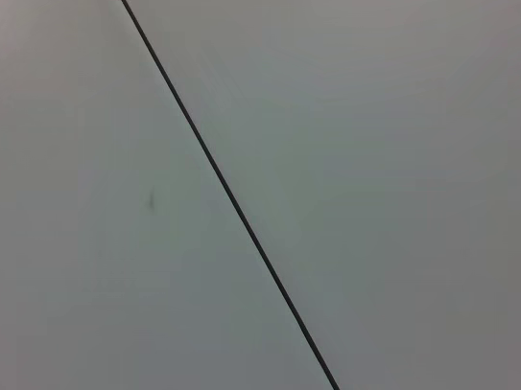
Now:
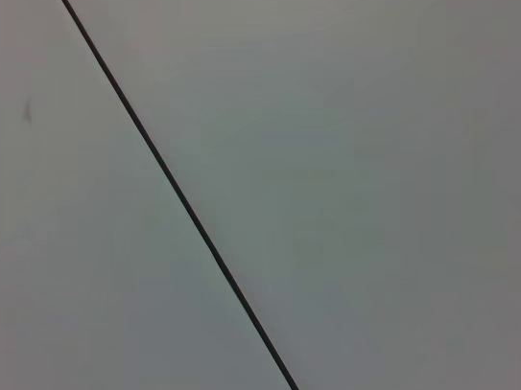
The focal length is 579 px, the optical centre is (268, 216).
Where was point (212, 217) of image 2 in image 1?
[299, 293]
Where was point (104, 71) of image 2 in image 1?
[213, 167]
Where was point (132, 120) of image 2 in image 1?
[235, 208]
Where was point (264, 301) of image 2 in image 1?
[343, 369]
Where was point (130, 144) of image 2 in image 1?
[233, 228]
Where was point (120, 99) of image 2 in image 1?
[225, 190]
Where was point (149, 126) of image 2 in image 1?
[248, 214]
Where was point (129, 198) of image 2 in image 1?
[230, 274]
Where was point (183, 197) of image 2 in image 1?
[275, 275]
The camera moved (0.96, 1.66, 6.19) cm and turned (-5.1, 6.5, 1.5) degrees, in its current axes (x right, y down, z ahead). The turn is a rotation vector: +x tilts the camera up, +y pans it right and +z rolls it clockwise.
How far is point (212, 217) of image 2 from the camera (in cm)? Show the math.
Same point in image 1: (299, 293)
Lens distortion: small
Without the rotation = (299, 293) rotated by (5.1, -6.5, -1.5) degrees = (235, 241)
Parallax in y = 241 - 217 = 24 px
Pixels from centre = 241 - 216 = 25 px
Depth = (focal length × move down - pixels from centre × move ahead) / parallax = (579 × 1.66 - 25 × 6.19) / 24 = (961.14 - 154.75) / 24 = 806.39 / 24 = 33.6 cm
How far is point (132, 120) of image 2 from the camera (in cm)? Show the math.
Same point in image 1: (235, 208)
Lens distortion: small
Without the rotation = (235, 208) rotated by (5.1, -6.5, -1.5) degrees = (167, 158)
Parallax in y = 158 - 120 = 38 px
Pixels from centre = 158 - 216 = -58 px
Depth = (focal length × move down - pixels from centre × move ahead) / parallax = (579 × 1.66 - (-58) × 6.19) / 38 = (961.14 - (-359.02)) / 38 = 1320.16 / 38 = 34.7 cm
